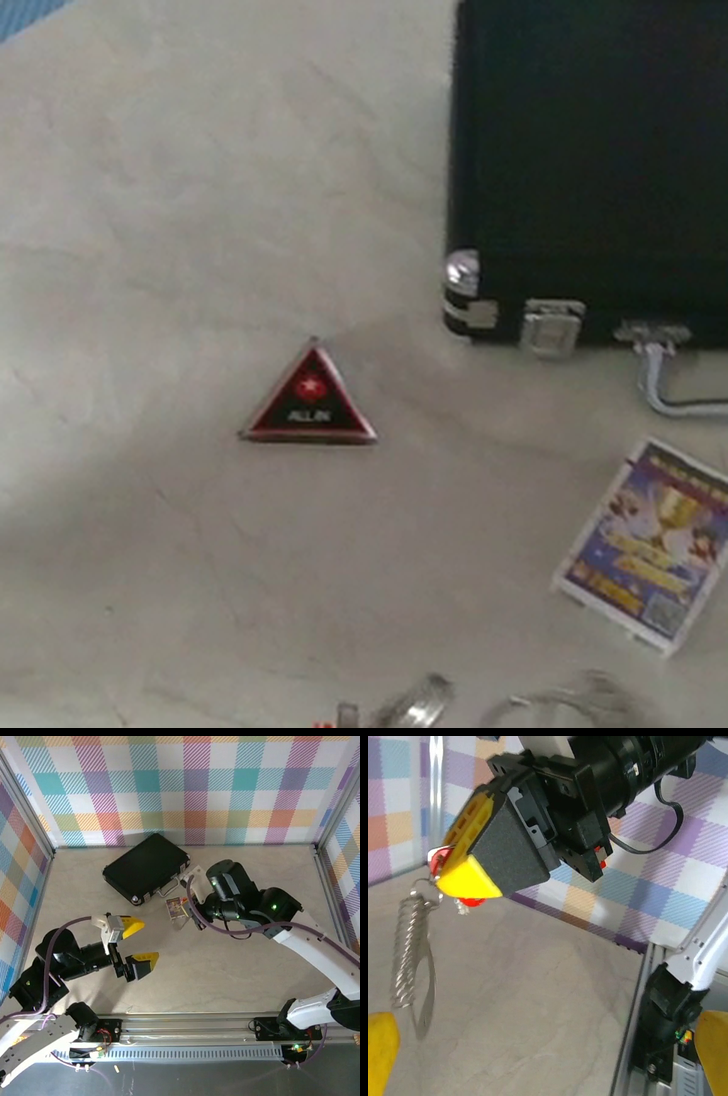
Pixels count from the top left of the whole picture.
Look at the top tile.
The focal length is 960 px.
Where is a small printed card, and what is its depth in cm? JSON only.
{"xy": [655, 541], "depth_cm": 43.0}
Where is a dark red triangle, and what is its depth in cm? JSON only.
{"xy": [307, 400], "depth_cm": 48.9}
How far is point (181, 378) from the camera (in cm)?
50.8
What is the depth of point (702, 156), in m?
0.46
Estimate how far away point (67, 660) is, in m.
0.45
